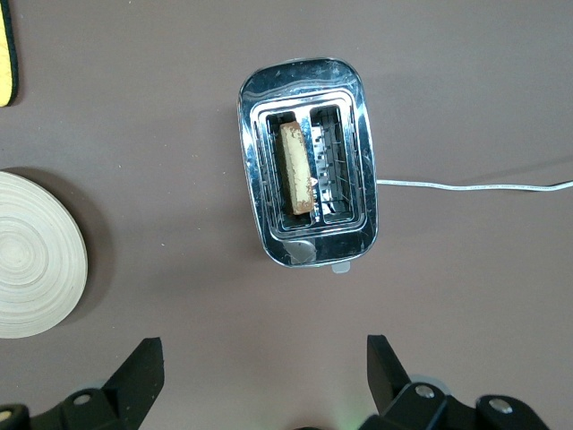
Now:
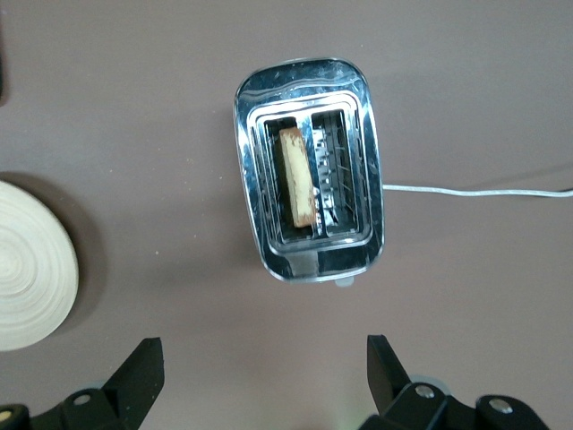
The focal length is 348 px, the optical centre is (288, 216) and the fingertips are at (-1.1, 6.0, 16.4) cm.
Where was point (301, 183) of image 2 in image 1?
[300, 172]
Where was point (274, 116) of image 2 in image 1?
[275, 111]
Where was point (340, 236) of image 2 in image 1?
[337, 223]
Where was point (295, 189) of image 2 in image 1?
[294, 177]
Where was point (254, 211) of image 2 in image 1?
[256, 200]
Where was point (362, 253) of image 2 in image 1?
[357, 239]
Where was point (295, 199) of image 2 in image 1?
[295, 187]
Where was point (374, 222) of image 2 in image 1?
[369, 211]
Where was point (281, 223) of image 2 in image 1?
[282, 213]
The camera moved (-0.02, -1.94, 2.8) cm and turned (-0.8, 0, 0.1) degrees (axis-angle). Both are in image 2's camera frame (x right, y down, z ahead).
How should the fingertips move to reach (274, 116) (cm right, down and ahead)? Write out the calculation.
Same point in image 1: (275, 111)
Lens distortion: small
Corrected for the turn = (275, 111) rotated by (0.8, 0, -0.1) degrees = (275, 106)
Parallax in y = 106 - 116 = -10 px
Pixels from centre = 106 - 216 = -110 px
Depth = (focal length * move down - pixels from centre * move ahead) / parallax = (348 * (-1.94) - (-110) * 2.8) / (-10) = (-675.12 - (-308)) / (-10) = -367.12 / (-10) = 36.7 cm
Right of the camera = (x - centre x) * depth / focal length = (274 - 288) * 36.7 / 348 = -1.5 cm
Down from the camera = (y - centre y) * depth / focal length = (116 - 216) * 36.7 / 348 = -10.5 cm
Offset = (right, down, depth) - fingertips = (-1.5, -10.5, 36.7) - (-1.1, 6.0, 16.4) = (-0.4, -16.5, 20.3) cm
Would closing now pinch that exact spot? no
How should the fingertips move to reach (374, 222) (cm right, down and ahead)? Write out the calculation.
Same point in image 1: (369, 211)
Lens distortion: small
Corrected for the turn = (369, 211) rotated by (0.8, 0, -0.1) degrees = (369, 206)
Parallax in y = 206 - 222 = -16 px
Pixels from centre = 206 - 216 = -10 px
Depth = (focal length * move down - pixels from centre * move ahead) / parallax = (348 * (-1.94) - (-10) * 2.8) / (-16) = (-675.12 - (-28)) / (-16) = -647.12 / (-16) = 40.4 cm
Right of the camera = (x - centre x) * depth / focal length = (374 - 288) * 40.4 / 348 = 10.0 cm
Down from the camera = (y - centre y) * depth / focal length = (222 - 216) * 40.4 / 348 = 0.7 cm
Offset = (right, down, depth) - fingertips = (10.0, 0.7, 40.4) - (-1.1, 6.0, 16.4) = (11.1, -5.3, 24.0) cm
Would closing now pinch that exact spot? no
